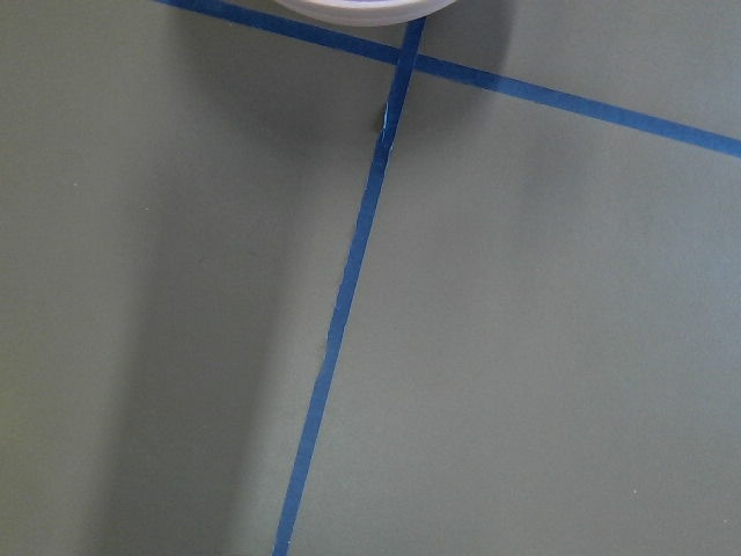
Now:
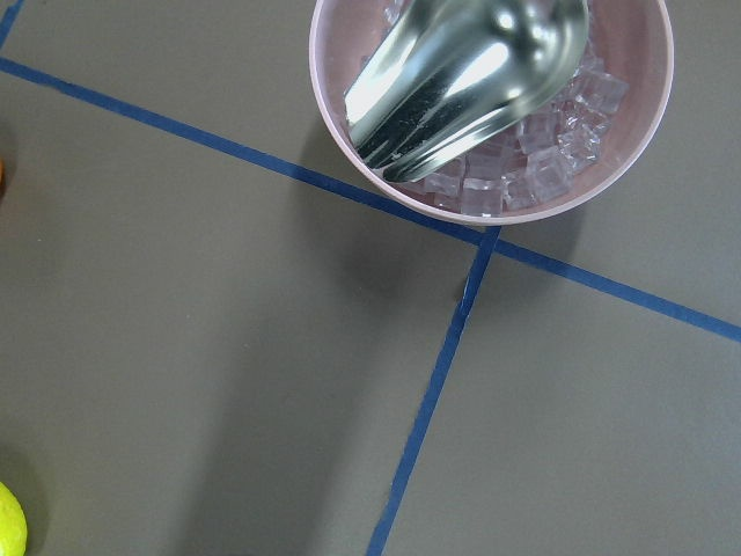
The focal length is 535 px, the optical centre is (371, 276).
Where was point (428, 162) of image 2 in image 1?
out of view
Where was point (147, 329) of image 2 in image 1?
[31, 205]
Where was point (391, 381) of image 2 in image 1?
[314, 230]
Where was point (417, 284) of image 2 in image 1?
[330, 118]
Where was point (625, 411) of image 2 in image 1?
[568, 232]
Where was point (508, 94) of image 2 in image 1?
out of view
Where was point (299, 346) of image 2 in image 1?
[206, 204]
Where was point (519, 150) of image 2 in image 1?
out of view
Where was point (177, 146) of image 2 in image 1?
out of view
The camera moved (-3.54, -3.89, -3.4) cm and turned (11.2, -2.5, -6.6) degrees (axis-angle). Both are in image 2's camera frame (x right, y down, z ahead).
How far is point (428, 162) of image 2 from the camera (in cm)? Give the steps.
Match in image 1: out of view, so can't triangulate
Depth ≈ 31.4 cm
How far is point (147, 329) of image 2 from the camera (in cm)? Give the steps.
Match in image 1: (31, 205)
Lens distortion: small
Without the rotation = (31, 205) rotated by (-11.2, 2.5, 6.6) degrees = (71, 274)
Shift in x = 71 − 147 = -76 px
Pixels from centre = 71 − 371 = -300 px
Depth = (focal length × move right − pixels from centre × move ahead) ÷ shift = (535 × (-3.54) − (-300) × (-3.4)) ÷ (-76) = (-1893.9 − 1020) ÷ (-76) = -2913.9 ÷ (-76) = 38.3 cm
